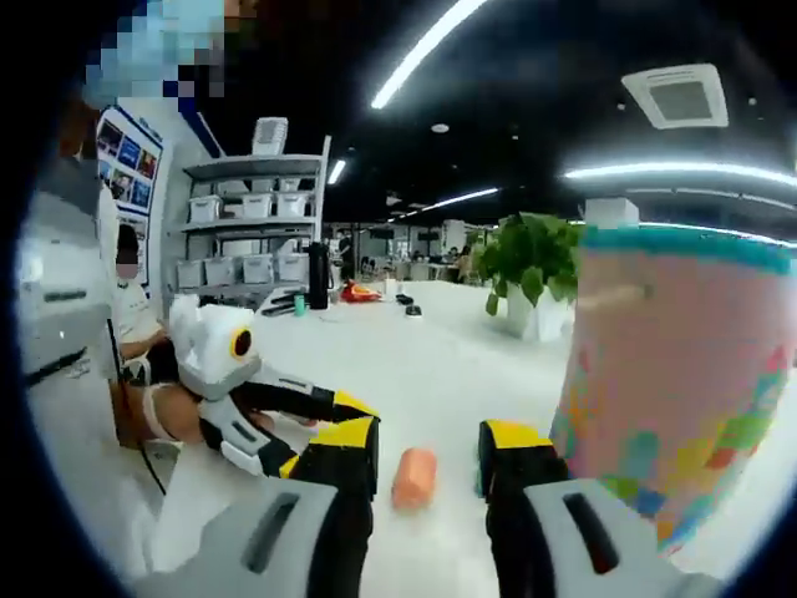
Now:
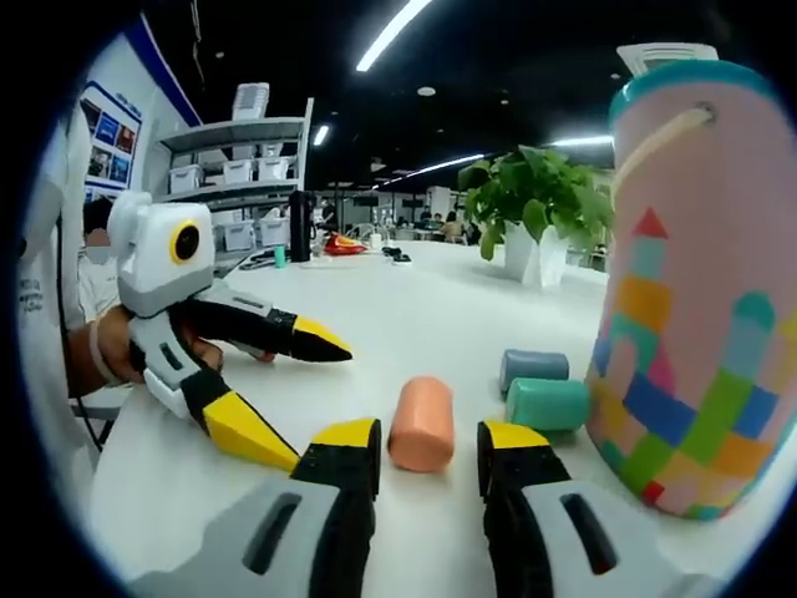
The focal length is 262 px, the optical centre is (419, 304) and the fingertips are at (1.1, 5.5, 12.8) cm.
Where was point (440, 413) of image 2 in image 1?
[428, 475]
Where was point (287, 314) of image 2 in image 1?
[326, 391]
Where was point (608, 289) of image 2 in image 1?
[564, 386]
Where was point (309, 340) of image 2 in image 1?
[347, 411]
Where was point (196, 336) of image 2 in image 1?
[249, 408]
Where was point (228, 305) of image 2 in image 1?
[277, 386]
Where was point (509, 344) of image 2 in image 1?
[497, 408]
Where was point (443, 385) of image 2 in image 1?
[433, 456]
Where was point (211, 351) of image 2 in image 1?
[263, 419]
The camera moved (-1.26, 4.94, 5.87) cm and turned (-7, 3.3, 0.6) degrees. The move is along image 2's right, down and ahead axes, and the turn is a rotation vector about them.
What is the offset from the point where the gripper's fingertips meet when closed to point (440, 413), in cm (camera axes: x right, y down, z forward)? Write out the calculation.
Same point in image 1: (428, 475)
Lens distortion: significant, but it mostly cancels in the depth
Corrected for the turn = (428, 475) rotated by (7, -3.3, -0.6) degrees = (414, 432)
Disparity in x = 414 − 440 = -26 px
Pixels from centre = 414 − 419 = -5 px
Depth = (focal length × move right − pixels from centre × move ahead) / disparity = (262 × (-1.26) − (-5) × 5.87) / (-26) = (-330.12 − (-29.35)) / (-26) = -300.77 / (-26) = 11.6 cm
Right of the camera ≈ 1.0 cm
Down from the camera ≈ 5.2 cm
From the fingertips = (right, down, depth) − fingertips = (1.0, 5.2, 11.6) − (1.1, 5.5, 12.8) = (-0.1, -0.3, -1.2) cm
Between the fingers? yes
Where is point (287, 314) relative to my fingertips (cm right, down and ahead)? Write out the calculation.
Same point in image 1: (326, 391)
Lens distortion: too large to triangulate
Estimated depth ≈ 16.8 cm
Right of the camera ≈ -9.4 cm
Down from the camera ≈ 0.7 cm
From the fingertips = (right, down, depth) − fingertips = (-9.4, 0.7, 16.8) − (1.1, 5.5, 12.8) = (-10.5, -4.8, 4.0) cm
Between the fingers? no
